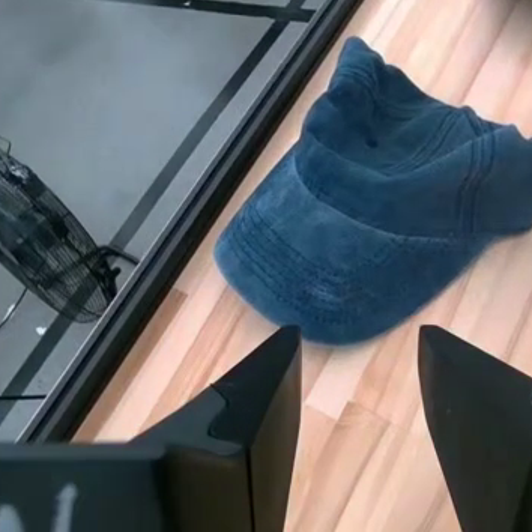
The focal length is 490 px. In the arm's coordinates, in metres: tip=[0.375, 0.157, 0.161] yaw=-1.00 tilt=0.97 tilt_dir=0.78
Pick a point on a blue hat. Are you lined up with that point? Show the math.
Blue hat: at (406, 181)
Spot straight below the gripper: (438, 480)
Gap right in the image ≈ 0.009 m (measured parallel to the ground, though from here the point appears left of the landing spot)
Gap up in the image ≈ 0.144 m
Image right, in the arm's axes = (cos(yaw), sin(yaw)) = (cos(-1.00), sin(-1.00)) = (0.540, -0.841)
Image up, in the arm's axes = (-sin(yaw), cos(yaw)) = (0.841, 0.540)
Move = gap right · image right + gap up · image up = 0.009 · (0.540, -0.841) + 0.144 · (0.841, 0.540) = (0.126, 0.070) m
New position = tip + move = (0.375, 0.157) + (0.126, 0.070) = (0.501, 0.227) m
Length of the move = √(0.126² + 0.070²) = 0.144 m
Lined up (within 0.02 m)? 0.144 ≥ 0.02, so no
